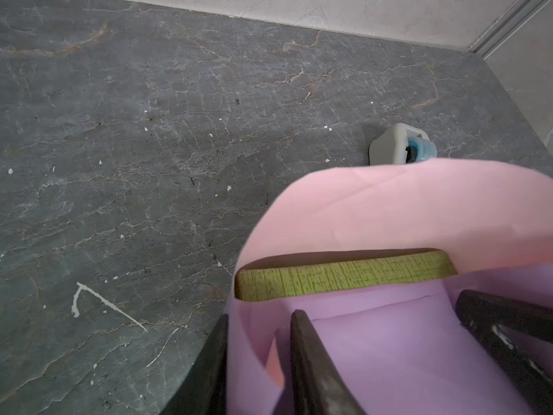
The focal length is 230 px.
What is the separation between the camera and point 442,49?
514 millimetres

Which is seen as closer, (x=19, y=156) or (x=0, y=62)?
(x=19, y=156)

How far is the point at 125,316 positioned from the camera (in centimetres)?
18.8

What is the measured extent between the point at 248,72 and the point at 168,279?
279 millimetres

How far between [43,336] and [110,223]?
90mm

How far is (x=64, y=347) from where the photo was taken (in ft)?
0.561

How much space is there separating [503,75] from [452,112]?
26.2cm

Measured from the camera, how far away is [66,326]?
0.574 feet

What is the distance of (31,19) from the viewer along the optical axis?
25.8 cm

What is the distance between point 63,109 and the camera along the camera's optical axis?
0.761 feet

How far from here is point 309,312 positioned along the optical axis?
108 mm

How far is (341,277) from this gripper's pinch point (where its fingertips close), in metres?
0.047

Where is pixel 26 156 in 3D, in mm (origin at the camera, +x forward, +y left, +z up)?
(206, 243, 46)

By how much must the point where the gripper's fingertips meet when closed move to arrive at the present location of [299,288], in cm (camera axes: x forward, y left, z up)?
(1.4, -1.7, 1.1)

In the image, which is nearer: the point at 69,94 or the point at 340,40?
the point at 69,94

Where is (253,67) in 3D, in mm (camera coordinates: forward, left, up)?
(334, 34, 194)

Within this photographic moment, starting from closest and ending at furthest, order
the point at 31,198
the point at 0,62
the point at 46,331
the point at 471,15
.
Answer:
the point at 46,331 → the point at 31,198 → the point at 0,62 → the point at 471,15

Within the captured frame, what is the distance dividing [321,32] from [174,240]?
42.1cm

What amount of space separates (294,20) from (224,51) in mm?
179

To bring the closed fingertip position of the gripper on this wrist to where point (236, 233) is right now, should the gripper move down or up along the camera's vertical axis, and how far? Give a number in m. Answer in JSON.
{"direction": "up", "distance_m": 0.022}

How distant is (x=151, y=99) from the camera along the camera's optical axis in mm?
267

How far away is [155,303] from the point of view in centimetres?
19.8

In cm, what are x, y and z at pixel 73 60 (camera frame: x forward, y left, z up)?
(25.6, 24.6, 16.6)

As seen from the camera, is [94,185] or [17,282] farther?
[94,185]

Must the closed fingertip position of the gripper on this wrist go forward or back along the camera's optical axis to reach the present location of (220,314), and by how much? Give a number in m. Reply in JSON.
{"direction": "forward", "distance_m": 0.114}

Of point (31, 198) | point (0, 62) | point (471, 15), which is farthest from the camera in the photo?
point (471, 15)

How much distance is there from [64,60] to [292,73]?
0.978 ft
